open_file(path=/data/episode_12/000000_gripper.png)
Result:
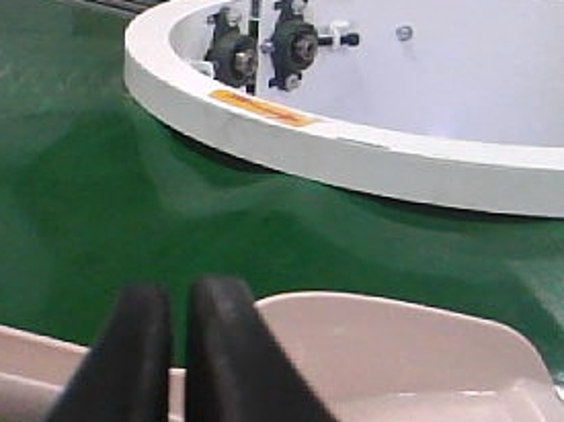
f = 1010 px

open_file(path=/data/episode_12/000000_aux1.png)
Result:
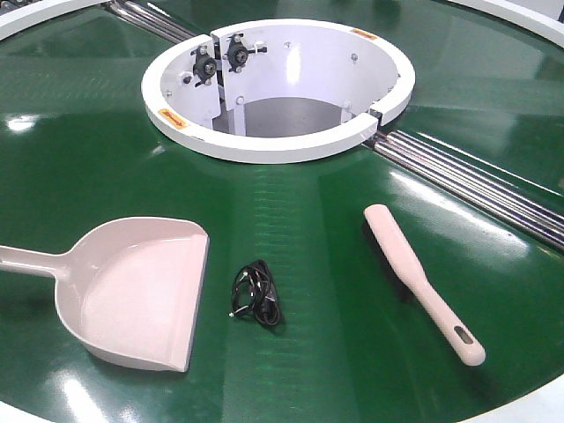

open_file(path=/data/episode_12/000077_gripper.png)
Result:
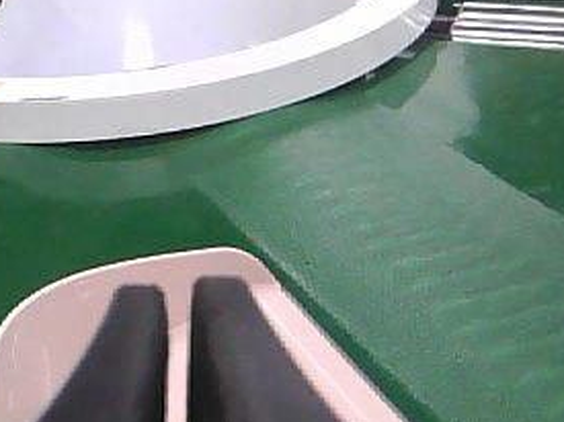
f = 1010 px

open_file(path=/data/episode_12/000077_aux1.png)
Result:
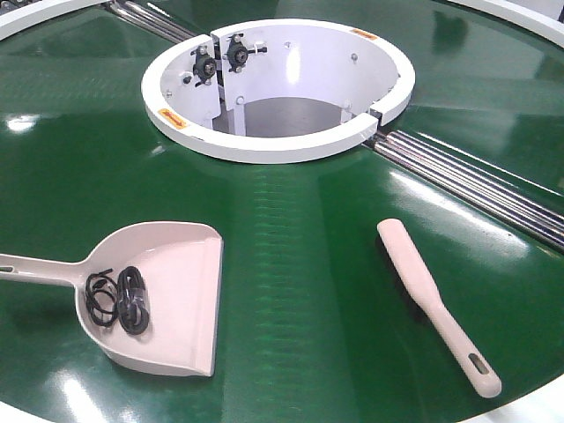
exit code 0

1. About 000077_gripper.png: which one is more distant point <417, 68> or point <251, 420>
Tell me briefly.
Point <417, 68>, by depth.
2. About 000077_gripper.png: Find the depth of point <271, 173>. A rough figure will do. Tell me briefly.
Looks like 62cm.
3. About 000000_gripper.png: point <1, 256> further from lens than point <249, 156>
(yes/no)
No.
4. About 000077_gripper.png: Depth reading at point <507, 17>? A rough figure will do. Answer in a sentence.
Point <507, 17> sits about 83cm away.
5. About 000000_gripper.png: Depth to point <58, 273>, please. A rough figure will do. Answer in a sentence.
It's about 53cm away.
